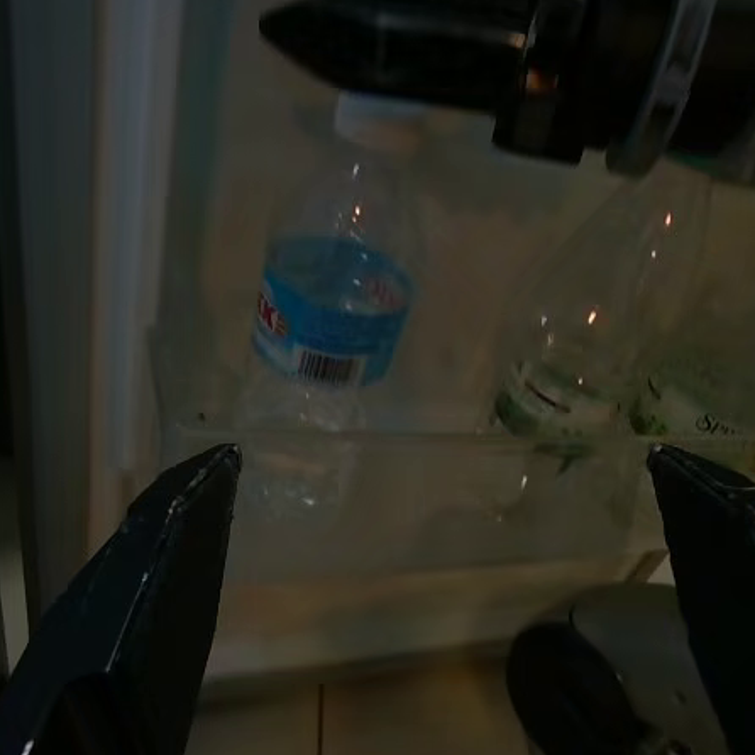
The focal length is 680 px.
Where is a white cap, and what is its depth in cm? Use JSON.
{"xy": [376, 122], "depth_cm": 21.7}
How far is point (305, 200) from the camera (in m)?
0.243
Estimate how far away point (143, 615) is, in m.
0.069
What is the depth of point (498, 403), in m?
0.321
